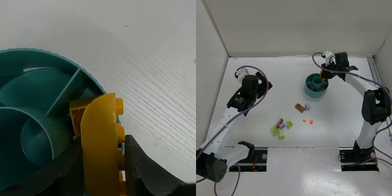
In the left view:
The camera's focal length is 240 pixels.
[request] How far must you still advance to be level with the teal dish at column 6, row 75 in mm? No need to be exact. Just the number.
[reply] 85
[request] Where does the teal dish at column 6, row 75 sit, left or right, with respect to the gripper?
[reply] left
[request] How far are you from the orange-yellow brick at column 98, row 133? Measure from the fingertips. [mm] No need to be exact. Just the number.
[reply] 22
